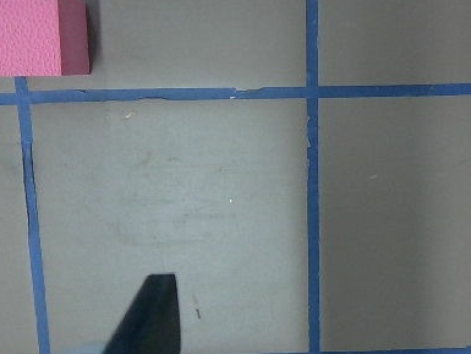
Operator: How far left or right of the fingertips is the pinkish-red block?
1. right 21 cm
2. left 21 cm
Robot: 2
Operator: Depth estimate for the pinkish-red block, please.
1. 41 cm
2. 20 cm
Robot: 1
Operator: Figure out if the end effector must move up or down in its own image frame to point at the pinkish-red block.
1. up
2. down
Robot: 1
